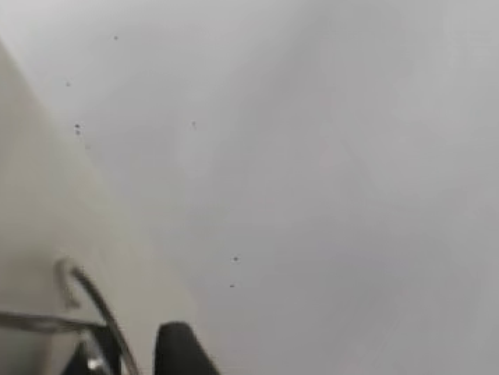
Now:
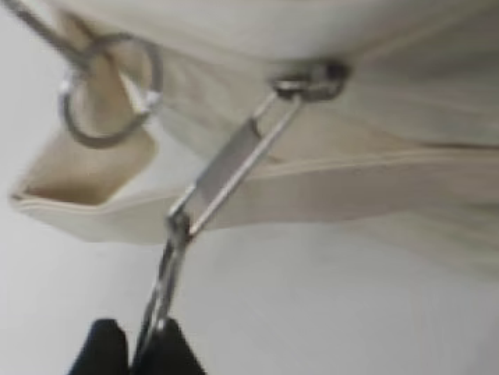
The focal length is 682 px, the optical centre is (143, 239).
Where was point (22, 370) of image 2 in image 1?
out of view
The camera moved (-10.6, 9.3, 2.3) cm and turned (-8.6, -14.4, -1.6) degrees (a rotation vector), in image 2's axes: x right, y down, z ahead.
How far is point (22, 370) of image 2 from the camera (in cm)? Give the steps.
Same point in image 1: out of view, so can't triangulate
Depth by eye ~ 19.3 cm
